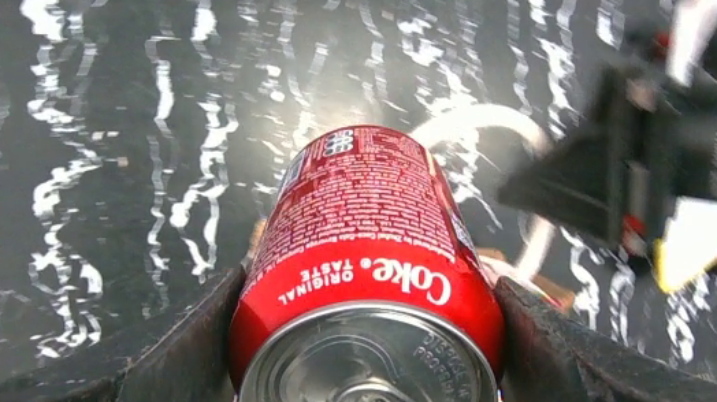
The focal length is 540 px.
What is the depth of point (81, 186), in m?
0.438
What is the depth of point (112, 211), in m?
0.443
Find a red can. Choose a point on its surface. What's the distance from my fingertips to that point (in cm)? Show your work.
Where the fingertips would meet: pixel (369, 286), depth ≈ 14.9 cm
Red can: pixel (368, 324), depth ≈ 10.3 cm
Forward = object depth - fingertip depth = 10.3 - 14.9 = -4.6 cm
Right of the fingertips ≈ 0.0 cm
Down from the fingertips ≈ 0.2 cm
Straight-line distance = sqrt(forward^2 + right^2 + down^2) = sqrt((-4.6)^2 + 0.0^2 + 0.2^2) = 4.6 cm
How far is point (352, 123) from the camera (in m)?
0.473
